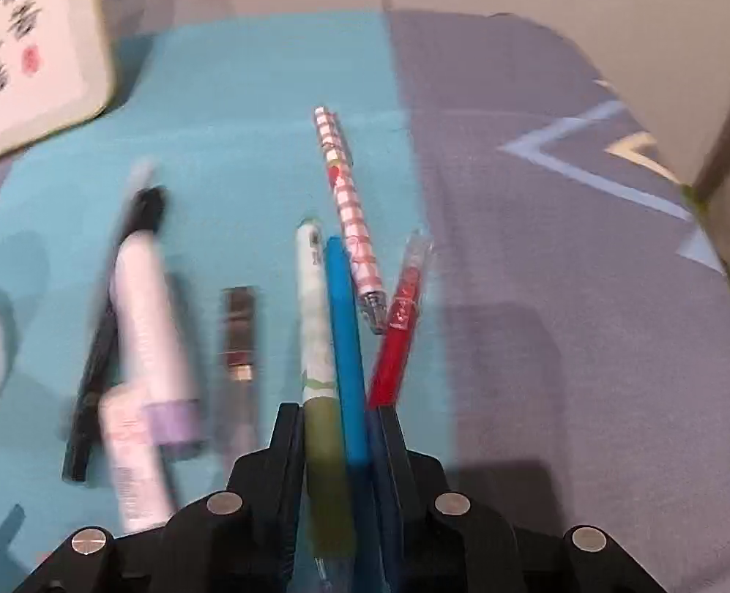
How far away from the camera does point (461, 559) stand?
0.219ft

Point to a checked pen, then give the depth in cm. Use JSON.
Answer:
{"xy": [346, 212], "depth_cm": 17.7}

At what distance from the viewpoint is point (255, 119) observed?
0.233 m

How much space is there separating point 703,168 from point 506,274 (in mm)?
696

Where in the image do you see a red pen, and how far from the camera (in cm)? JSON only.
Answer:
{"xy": [400, 337], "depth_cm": 14.9}

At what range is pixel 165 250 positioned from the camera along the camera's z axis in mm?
180

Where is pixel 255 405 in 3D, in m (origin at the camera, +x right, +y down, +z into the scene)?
(-0.035, 0.036, 0.141)

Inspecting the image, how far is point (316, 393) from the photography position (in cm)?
12.1

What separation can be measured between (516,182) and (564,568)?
0.574 ft

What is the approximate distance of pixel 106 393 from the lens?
0.141 m

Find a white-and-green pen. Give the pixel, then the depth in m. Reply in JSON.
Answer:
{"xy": [323, 359], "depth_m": 0.130}

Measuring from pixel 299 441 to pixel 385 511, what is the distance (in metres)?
0.028

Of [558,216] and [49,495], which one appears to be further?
[558,216]

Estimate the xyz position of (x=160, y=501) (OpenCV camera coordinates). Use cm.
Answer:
(-5.9, 6.0, 11.1)

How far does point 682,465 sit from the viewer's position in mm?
123

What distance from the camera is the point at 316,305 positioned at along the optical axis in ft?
0.472

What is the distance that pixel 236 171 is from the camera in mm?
207

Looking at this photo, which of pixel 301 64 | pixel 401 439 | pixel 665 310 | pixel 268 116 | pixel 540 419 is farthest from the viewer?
pixel 301 64

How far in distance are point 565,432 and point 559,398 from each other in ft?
0.040

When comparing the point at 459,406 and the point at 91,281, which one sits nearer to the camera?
the point at 459,406
